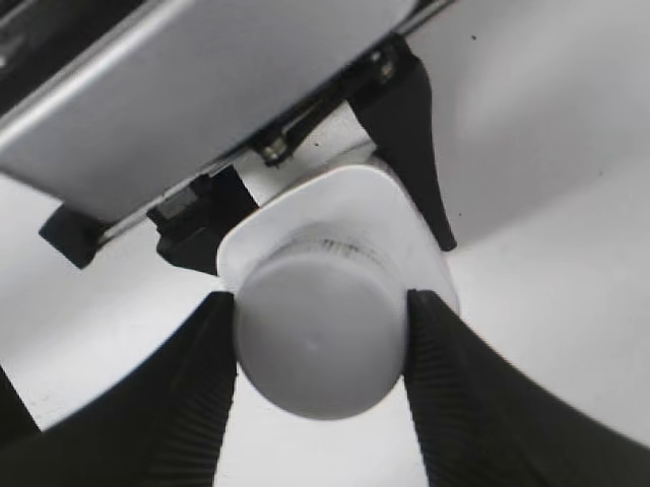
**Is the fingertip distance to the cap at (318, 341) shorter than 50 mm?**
Yes

